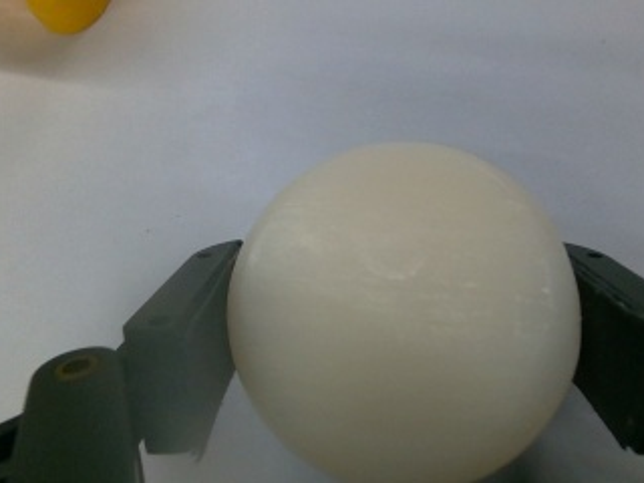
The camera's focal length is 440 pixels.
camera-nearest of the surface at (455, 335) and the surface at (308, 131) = surface at (455, 335)
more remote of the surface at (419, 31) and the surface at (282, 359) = surface at (419, 31)
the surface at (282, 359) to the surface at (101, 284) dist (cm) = 8.9
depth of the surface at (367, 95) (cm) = 14.2
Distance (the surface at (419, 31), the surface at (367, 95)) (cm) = 3.0
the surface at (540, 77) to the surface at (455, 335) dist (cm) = 10.4
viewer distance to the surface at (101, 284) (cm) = 13.9
